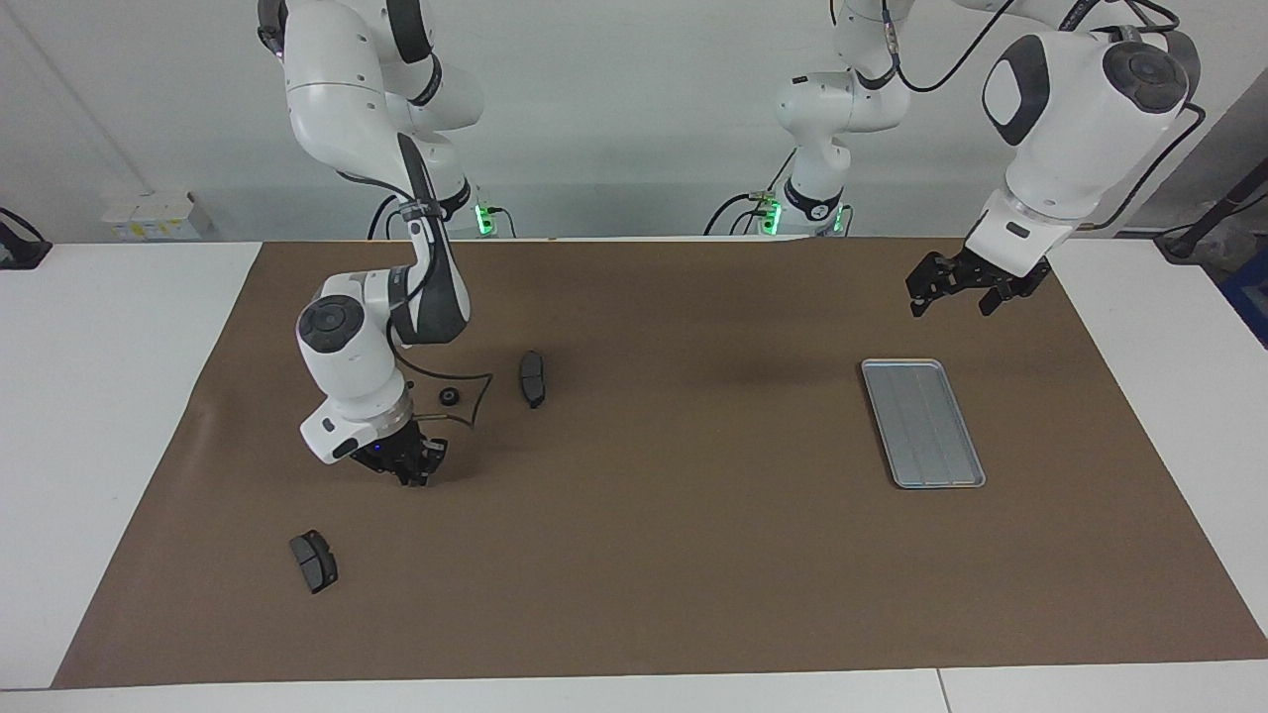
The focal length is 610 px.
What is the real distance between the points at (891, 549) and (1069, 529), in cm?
28.0
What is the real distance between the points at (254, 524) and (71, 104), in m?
1.47
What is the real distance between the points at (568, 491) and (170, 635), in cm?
54.6
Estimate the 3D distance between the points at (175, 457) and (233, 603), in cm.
27.5
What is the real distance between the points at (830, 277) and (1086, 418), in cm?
48.5
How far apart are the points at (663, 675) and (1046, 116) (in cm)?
74.8
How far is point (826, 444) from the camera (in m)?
0.98
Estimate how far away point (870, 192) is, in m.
1.98
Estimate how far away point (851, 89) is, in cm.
110.9
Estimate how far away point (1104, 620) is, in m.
0.84
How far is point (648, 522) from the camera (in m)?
0.90
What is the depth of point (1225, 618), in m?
0.84
